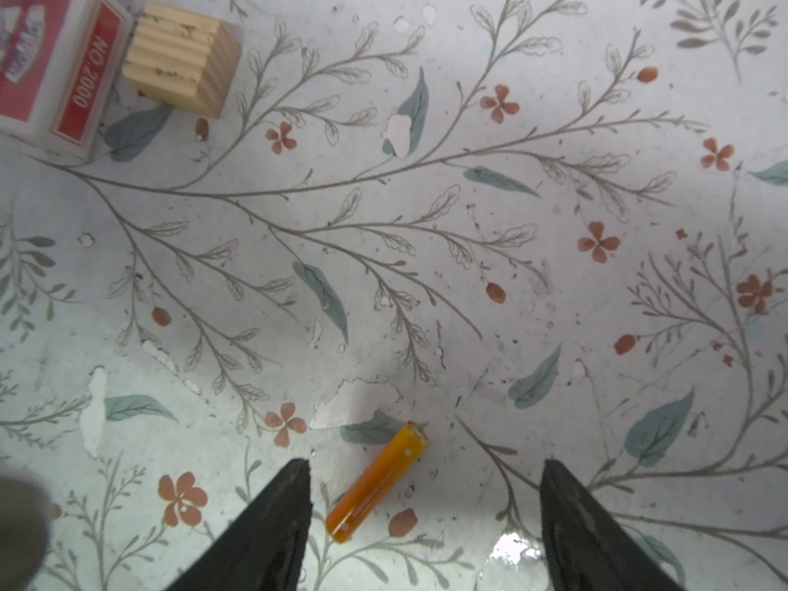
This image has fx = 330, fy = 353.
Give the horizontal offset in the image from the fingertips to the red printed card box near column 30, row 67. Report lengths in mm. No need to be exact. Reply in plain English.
For the red printed card box near column 30, row 67: 138 mm to the left.

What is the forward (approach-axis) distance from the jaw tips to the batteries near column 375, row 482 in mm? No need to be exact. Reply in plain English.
Looks like 12 mm.

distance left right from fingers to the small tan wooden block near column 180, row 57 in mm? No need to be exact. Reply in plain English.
87 mm to the left or so.

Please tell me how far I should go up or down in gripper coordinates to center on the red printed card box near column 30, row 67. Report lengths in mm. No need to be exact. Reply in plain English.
The up/down move of the end effector in its own frame that lines it up with the red printed card box near column 30, row 67 is 100 mm up.

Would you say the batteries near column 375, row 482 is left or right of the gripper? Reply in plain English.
Pretty sure it's left.

